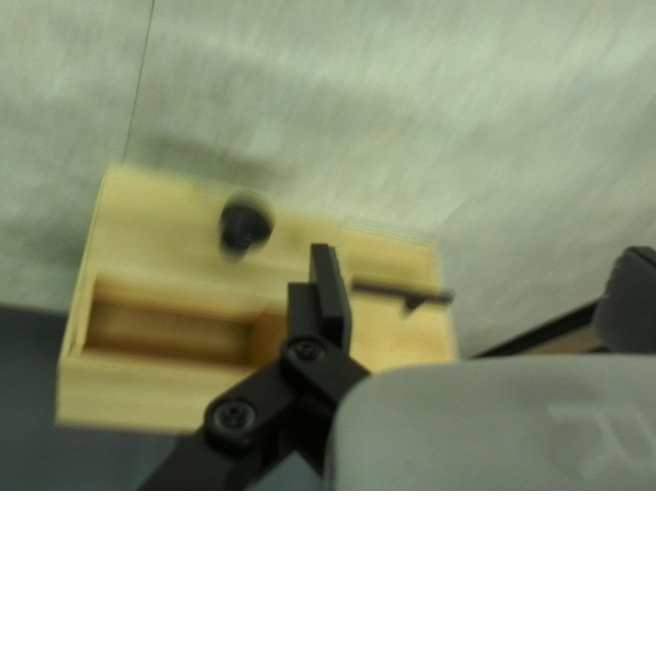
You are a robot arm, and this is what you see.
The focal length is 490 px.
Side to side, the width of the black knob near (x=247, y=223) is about 0.03 m.
